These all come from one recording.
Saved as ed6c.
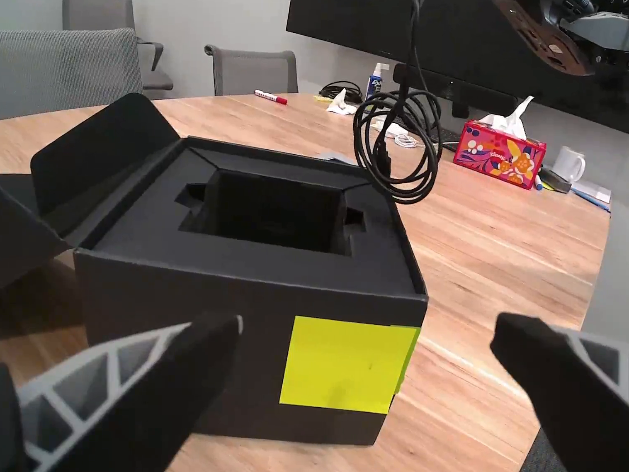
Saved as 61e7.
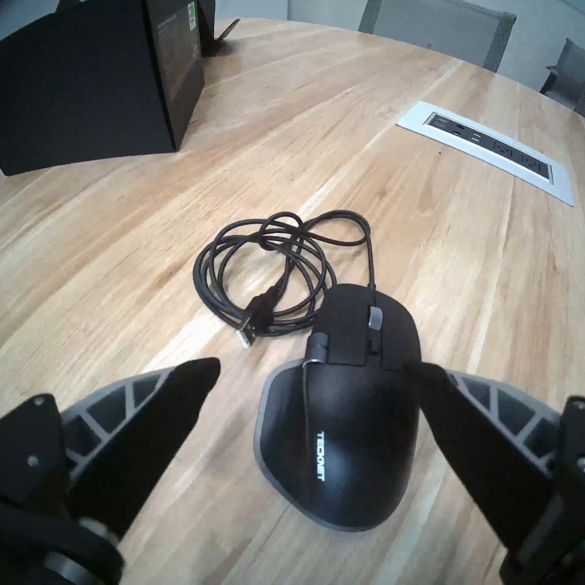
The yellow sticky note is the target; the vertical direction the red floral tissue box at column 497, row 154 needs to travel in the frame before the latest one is down.
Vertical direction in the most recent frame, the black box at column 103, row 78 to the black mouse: down.
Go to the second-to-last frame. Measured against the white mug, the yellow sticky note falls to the left in the image.
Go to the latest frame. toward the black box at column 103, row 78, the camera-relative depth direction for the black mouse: farther
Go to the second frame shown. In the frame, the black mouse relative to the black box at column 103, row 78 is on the right.
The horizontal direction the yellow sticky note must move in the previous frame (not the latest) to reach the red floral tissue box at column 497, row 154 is right.
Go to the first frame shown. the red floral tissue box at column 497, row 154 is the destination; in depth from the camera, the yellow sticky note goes farther
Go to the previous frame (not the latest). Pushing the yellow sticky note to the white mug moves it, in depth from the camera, farther
